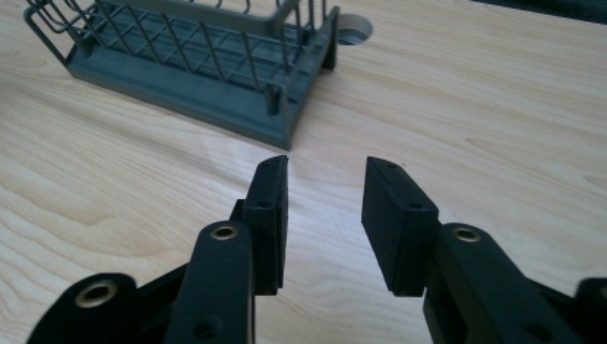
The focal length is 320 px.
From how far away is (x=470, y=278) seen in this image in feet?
0.198

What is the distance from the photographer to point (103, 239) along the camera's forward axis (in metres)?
0.208

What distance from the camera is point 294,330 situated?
17.4 centimetres

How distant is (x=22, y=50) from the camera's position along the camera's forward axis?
12.60 inches

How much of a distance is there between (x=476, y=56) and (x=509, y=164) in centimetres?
11.3

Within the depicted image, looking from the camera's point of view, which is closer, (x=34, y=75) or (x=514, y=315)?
(x=514, y=315)

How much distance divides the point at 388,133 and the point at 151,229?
18.1 cm

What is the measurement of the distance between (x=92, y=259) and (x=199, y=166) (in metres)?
0.091

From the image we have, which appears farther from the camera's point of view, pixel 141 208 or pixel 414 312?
pixel 141 208

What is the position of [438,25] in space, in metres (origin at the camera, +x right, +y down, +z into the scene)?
(0.129, -0.141, 0.305)

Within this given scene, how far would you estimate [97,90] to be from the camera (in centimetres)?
28.2

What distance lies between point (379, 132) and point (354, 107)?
0.102ft

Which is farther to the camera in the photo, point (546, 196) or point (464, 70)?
point (464, 70)

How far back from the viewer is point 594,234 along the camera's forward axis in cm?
19.3

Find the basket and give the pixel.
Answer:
(204, 57)

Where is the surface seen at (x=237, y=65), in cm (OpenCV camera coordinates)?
(-5.1, -8.2, 24.4)

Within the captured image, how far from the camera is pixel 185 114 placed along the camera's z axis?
258mm

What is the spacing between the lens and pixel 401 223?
7.8cm
